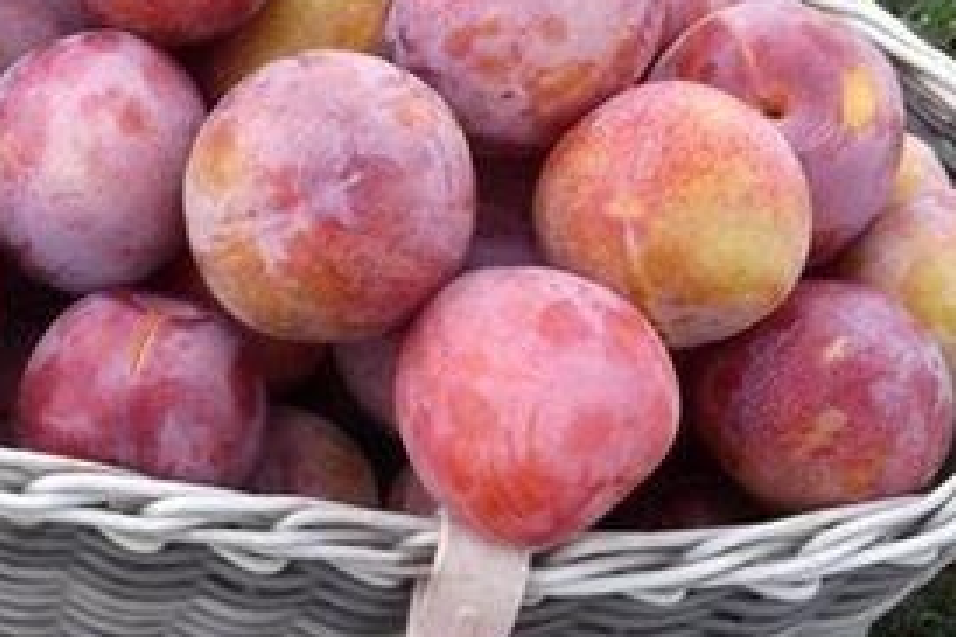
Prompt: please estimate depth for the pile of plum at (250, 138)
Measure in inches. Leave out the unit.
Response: 25.8

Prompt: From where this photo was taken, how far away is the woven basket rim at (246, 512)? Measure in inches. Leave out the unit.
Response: 25.0

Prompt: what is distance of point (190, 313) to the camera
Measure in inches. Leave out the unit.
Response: 26.6

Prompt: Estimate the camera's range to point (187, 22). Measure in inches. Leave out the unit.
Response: 27.5

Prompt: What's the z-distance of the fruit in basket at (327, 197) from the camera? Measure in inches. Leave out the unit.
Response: 25.4

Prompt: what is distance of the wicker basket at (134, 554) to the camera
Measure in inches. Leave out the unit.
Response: 25.5

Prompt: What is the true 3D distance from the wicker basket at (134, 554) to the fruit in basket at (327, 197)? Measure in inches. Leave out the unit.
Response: 2.8

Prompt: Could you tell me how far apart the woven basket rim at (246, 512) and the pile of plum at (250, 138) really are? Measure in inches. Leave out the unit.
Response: 2.7

